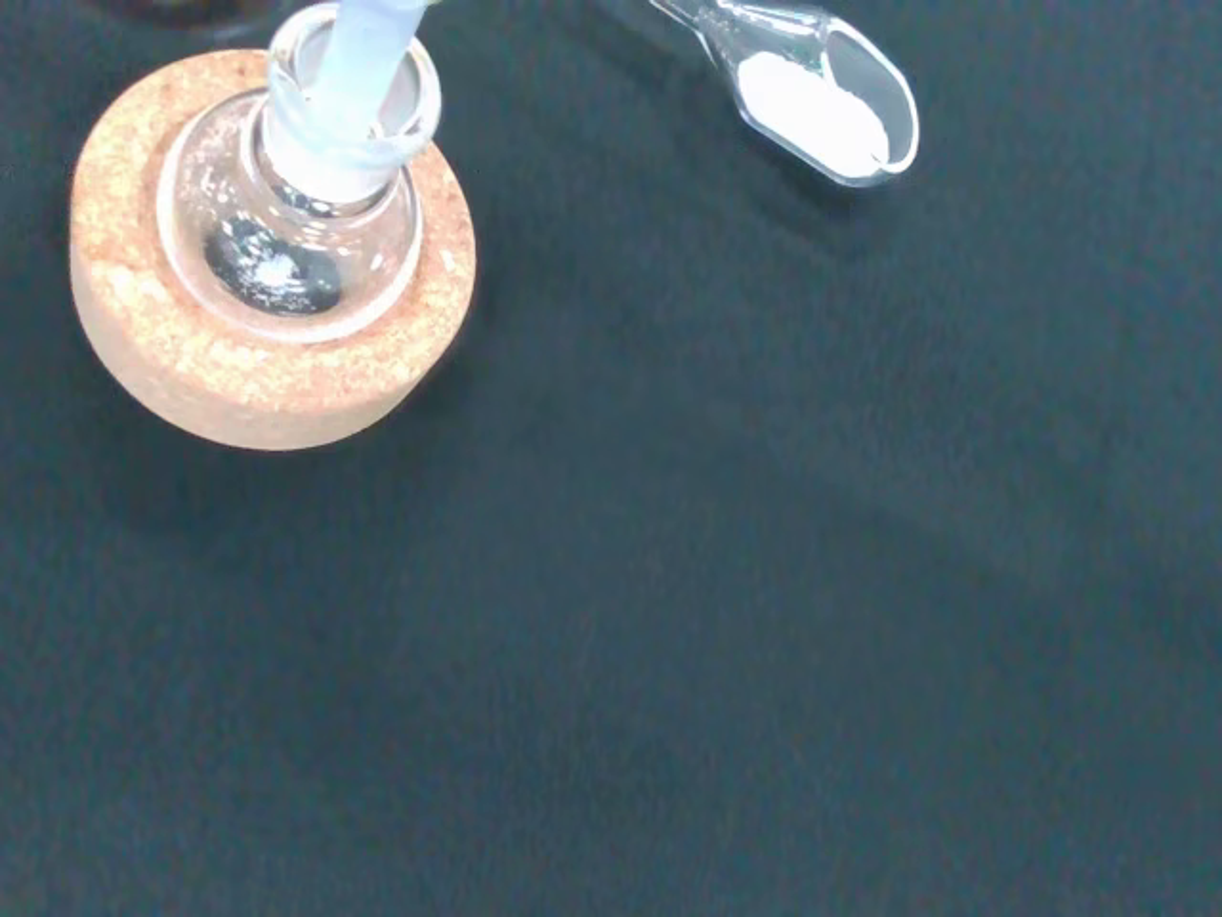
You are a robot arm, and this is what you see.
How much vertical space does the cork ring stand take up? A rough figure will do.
Its top is 3 cm up.

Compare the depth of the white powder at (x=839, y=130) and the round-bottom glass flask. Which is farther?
the white powder

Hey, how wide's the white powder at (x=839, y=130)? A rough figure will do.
Just about 2 cm.

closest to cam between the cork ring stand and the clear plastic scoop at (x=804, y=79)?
the cork ring stand

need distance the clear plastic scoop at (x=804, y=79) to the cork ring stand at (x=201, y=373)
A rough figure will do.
Around 19 cm.

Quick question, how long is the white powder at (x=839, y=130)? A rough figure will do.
I'd say 5 cm.

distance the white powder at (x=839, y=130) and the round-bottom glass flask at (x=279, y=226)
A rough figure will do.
Just about 18 cm.

